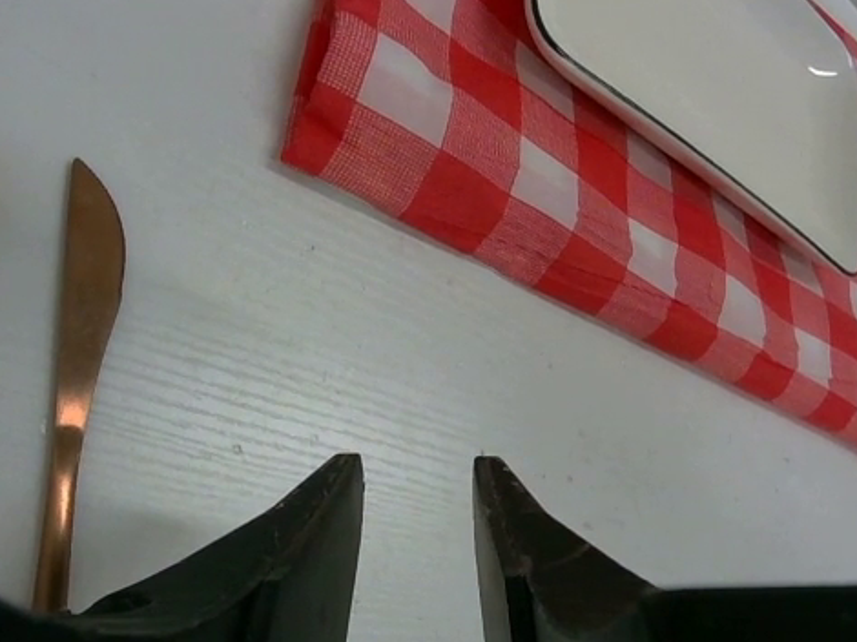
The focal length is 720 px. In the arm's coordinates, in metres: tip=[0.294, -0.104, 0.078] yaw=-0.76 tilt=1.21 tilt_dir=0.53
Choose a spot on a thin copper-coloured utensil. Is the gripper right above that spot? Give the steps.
Thin copper-coloured utensil: at (95, 245)
Where the gripper would land: (285, 498)
Offset right in the picture ≈ -0.058 m
Offset up in the picture ≈ 0.064 m
Picture right, in the arm's axes = (cos(yaw), sin(yaw)) = (cos(-0.76), sin(-0.76)) = (0.725, -0.689)
Picture up, in the arm's axes = (-sin(yaw), cos(yaw)) = (0.689, 0.725)
Move = offset right × picture right + offset up × picture up = -0.058 × (0.725, -0.689) + 0.064 × (0.689, 0.725) = (0.002, 0.086) m
Target = tip + move = (0.294, -0.104) + (0.002, 0.086) = (0.296, -0.018) m
Length of the move = √(0.002² + 0.086²) = 0.086 m
Lined up (within 0.02 m)? 0.086 ≥ 0.02, so no
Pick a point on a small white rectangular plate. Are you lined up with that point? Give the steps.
Small white rectangular plate: at (695, 41)
Where the gripper would land: (285, 498)
Offset right in the picture ≈ 0.183 m
Offset up in the picture ≈ 0.222 m
Picture right, in the arm's axes = (cos(yaw), sin(yaw)) = (cos(-0.76), sin(-0.76)) = (0.725, -0.689)
Picture up, in the arm's axes = (-sin(yaw), cos(yaw)) = (0.689, 0.725)
Move = offset right × picture right + offset up × picture up = 0.183 × (0.725, -0.689) + 0.222 × (0.689, 0.725) = (0.286, 0.035) m
Target = tip + move = (0.294, -0.104) + (0.286, 0.035) = (0.580, -0.069) m
Length of the move = √(0.286² + 0.035²) = 0.288 m
Lined up (within 0.02 m)? 0.288 ≥ 0.02, so no
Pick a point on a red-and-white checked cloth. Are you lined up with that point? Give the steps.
Red-and-white checked cloth: at (433, 110)
Where the gripper would land: (285, 498)
Offset right in the picture ≈ 0.034 m
Offset up in the picture ≈ 0.126 m
Picture right, in the arm's axes = (cos(yaw), sin(yaw)) = (cos(-0.76), sin(-0.76)) = (0.725, -0.689)
Picture up, in the arm's axes = (-sin(yaw), cos(yaw)) = (0.689, 0.725)
Move = offset right × picture right + offset up × picture up = 0.034 × (0.725, -0.689) + 0.126 × (0.689, 0.725) = (0.111, 0.068) m
Target = tip + move = (0.294, -0.104) + (0.111, 0.068) = (0.405, -0.036) m
Length of the move = √(0.111² + 0.068²) = 0.130 m
Lined up (within 0.02 m)? 0.130 ≥ 0.02, so no
